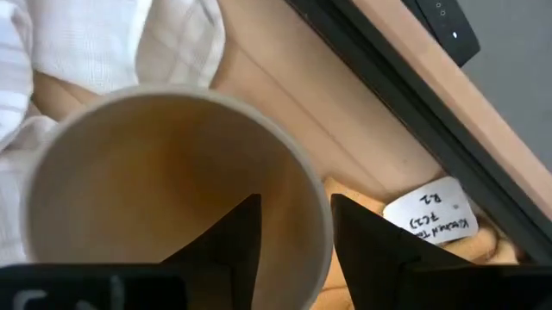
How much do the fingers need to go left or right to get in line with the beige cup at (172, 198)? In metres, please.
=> 0.064 m to the left
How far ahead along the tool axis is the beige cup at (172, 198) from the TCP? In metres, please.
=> about 0.034 m
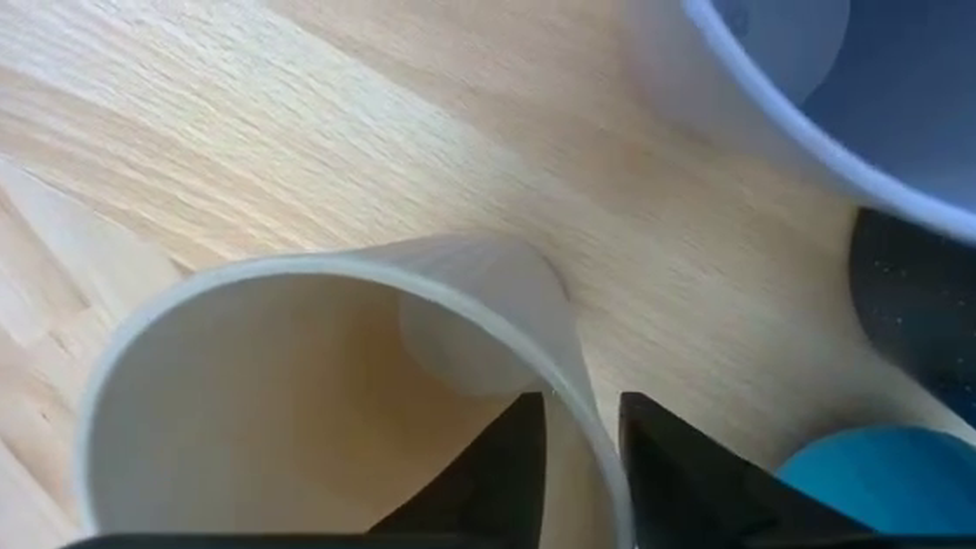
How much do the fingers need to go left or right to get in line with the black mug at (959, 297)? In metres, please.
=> 0.075 m to the right
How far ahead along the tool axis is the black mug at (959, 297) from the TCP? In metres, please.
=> about 0.013 m
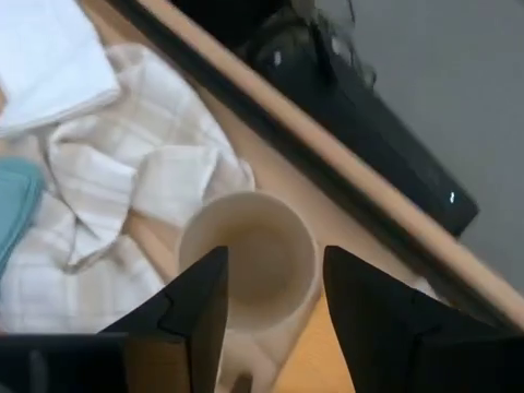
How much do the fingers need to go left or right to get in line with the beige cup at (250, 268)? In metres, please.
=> 0.010 m to the left
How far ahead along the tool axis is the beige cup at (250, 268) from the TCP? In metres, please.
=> about 0.099 m
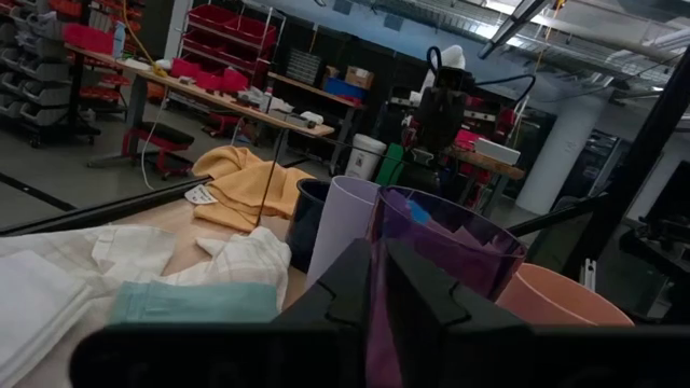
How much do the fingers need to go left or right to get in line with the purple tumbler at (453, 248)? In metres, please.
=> 0.043 m to the right
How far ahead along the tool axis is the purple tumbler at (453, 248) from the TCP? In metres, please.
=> about 0.061 m
